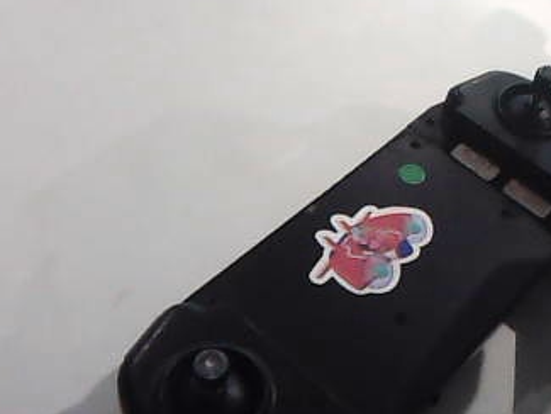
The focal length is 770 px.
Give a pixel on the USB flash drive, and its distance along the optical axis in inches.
Not found
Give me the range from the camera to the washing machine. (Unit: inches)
Not in the image
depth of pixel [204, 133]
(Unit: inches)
13.0
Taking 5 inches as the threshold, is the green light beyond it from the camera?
Yes
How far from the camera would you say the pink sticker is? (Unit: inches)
10.6
